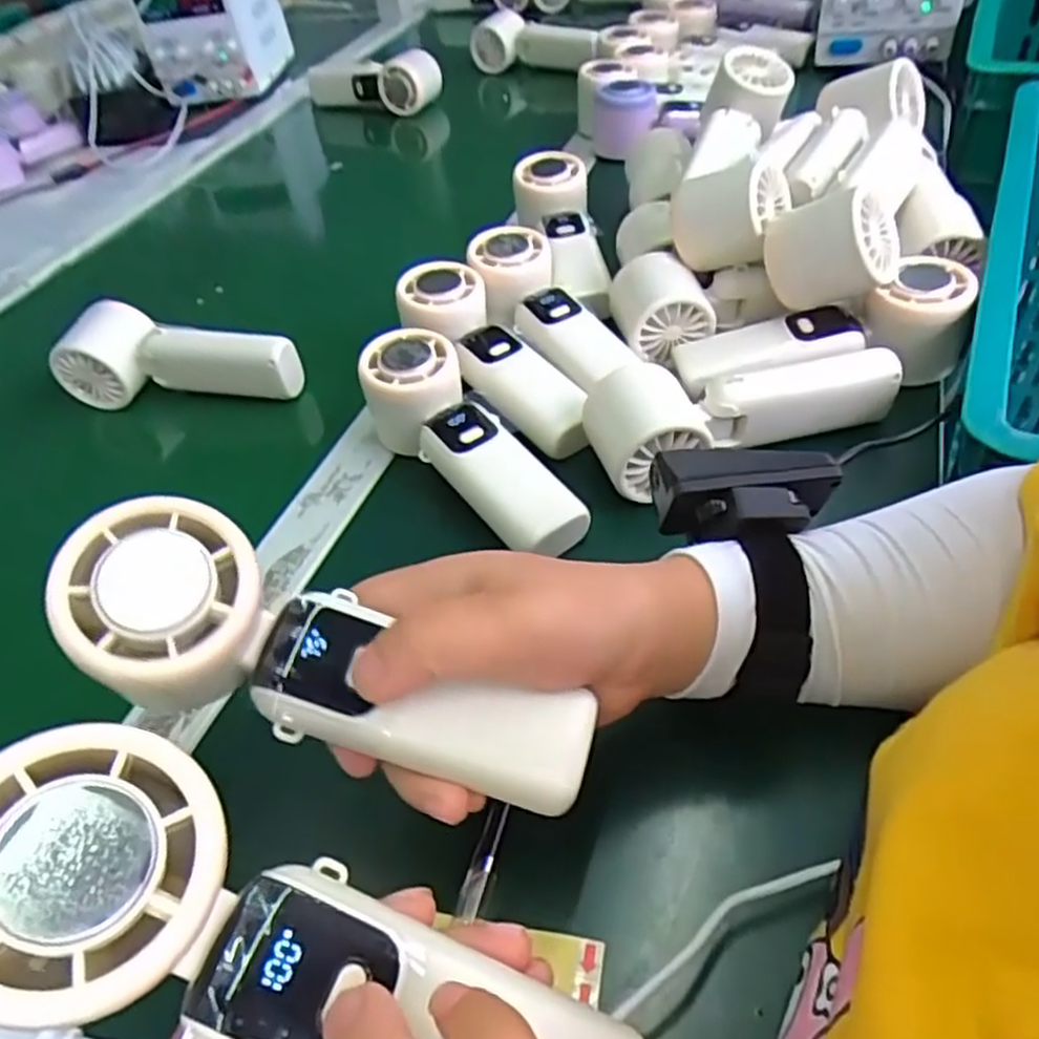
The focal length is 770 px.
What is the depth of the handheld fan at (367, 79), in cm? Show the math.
Endpoints: (311, 100), (442, 77)
True span ~ 16.2 cm
Span in the image = sqrt((442 - 311)**2 + (100 - 77)**2) = 133 px
Distance = focal length * true span / span in the image = 770 * 16.2 / 133 = 93.8 cm
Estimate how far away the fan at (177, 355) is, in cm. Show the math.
Endpoints: (49, 353), (299, 353)
True span ~ 17.0 cm
Span in the image = 299 - 49 = 250 px
Distance = focal length * true span / span in the image = 770 * 17.0 / 250 = 52.4 cm
